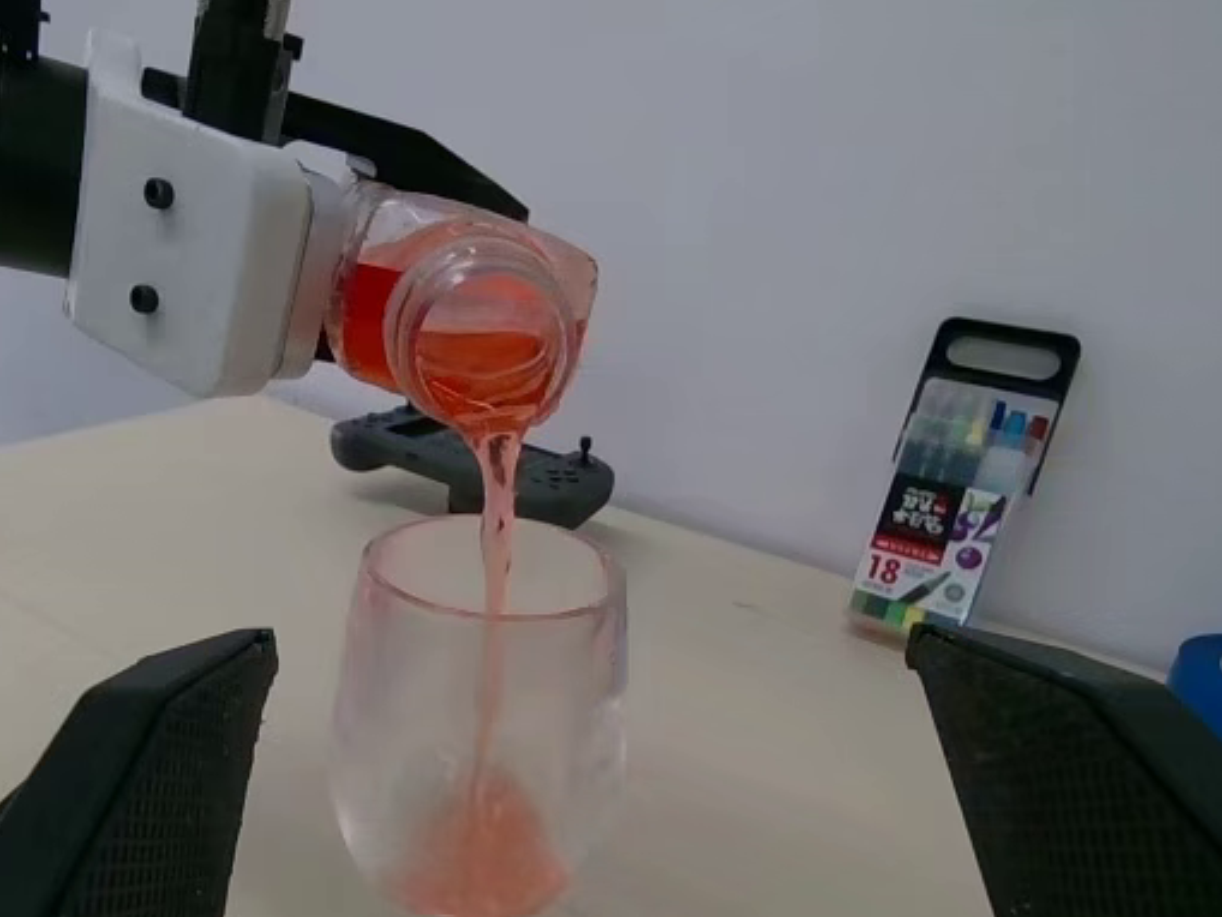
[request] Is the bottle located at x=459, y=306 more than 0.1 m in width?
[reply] no
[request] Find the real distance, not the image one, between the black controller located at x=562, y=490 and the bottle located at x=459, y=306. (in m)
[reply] ~0.405 m
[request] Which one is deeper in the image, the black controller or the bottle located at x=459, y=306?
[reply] the black controller
